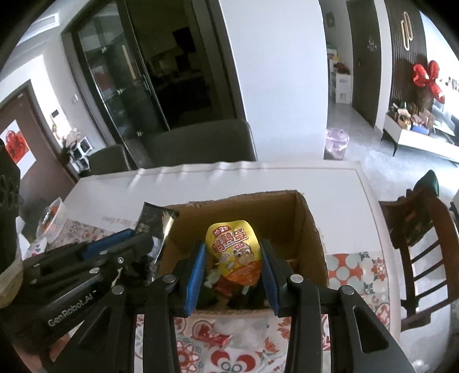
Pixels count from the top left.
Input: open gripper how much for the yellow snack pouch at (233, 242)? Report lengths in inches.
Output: Something like 1.1 in.
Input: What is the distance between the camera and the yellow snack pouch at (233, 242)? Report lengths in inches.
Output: Depth: 4.2 in.
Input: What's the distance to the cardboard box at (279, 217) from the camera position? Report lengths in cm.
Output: Around 26.3 cm.
